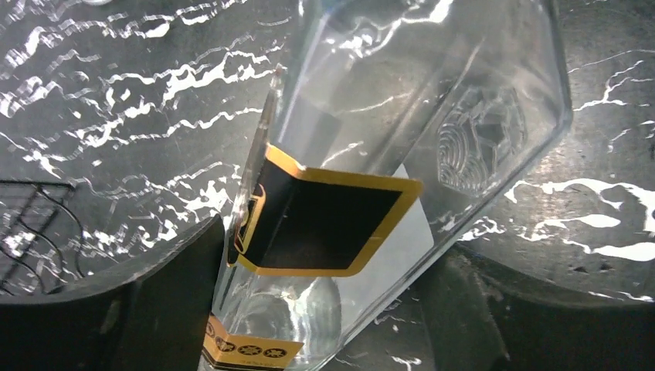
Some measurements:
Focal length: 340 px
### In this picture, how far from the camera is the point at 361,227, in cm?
9.0 cm.

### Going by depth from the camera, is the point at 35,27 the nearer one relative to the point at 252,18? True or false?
False.

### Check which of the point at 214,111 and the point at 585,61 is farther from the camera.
The point at 214,111.

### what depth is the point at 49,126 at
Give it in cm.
34.2 cm.

